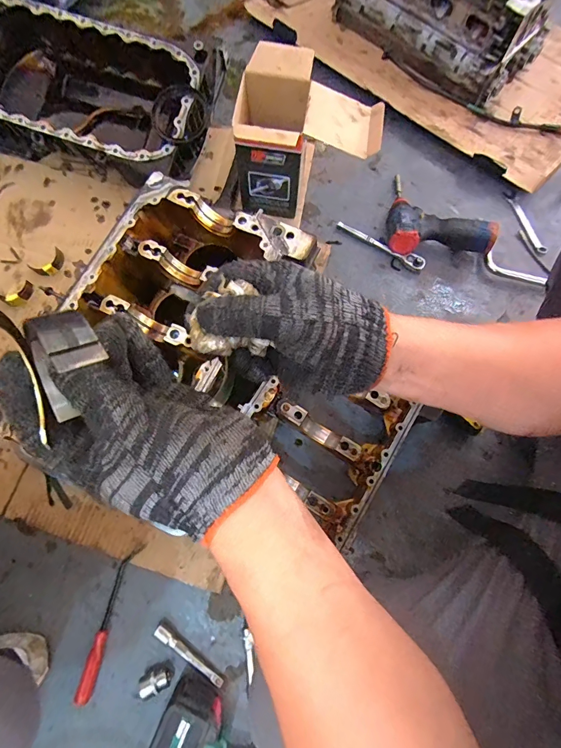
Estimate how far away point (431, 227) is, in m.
0.732
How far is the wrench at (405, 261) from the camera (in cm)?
76.9
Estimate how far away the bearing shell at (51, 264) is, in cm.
73.6
